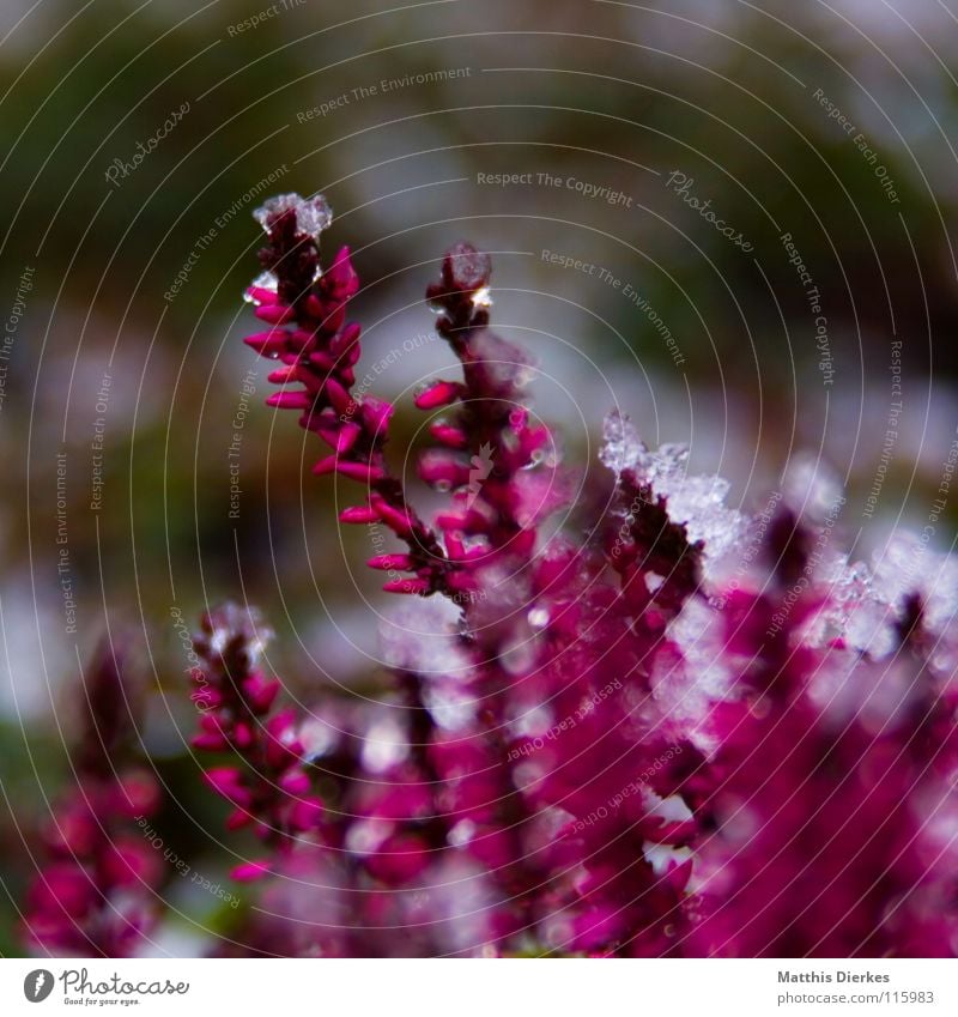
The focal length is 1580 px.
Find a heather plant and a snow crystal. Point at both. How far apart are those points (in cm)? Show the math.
Heather plant: at (98, 829), depth ≈ 14.6 cm
Snow crystal: at (675, 486), depth ≈ 12.9 cm
Offset across the image ≈ 6.0 cm
Depth offset = 14.6 - 12.9 = 1.7 cm
Total distance = √(offset across the image² + depth offset²) = √(6.0² + 1.7²) = 6.2 cm
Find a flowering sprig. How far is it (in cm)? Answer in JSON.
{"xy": [332, 377], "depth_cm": 12.8}
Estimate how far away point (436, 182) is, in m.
0.19
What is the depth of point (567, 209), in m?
0.20
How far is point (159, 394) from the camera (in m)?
0.20
